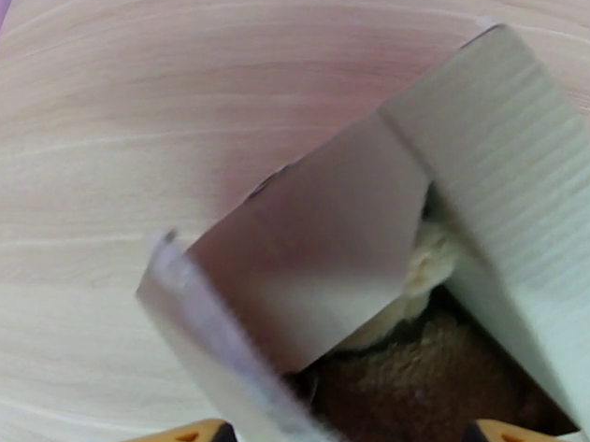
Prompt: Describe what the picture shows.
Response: An open box with its flaps up sits on a pale wood-grain surface, with something brown and something cream-coloured inside it and the orange and black gripper tips at the bottom edge.

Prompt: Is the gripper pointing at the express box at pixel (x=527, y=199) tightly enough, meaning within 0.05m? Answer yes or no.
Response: no

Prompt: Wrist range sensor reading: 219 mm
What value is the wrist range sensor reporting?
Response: The wrist range sensor is reporting 219 mm.

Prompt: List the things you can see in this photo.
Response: open box, brown item, pale item, wood-grain surface, gripper tips

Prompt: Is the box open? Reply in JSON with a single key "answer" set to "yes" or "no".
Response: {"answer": "yes"}

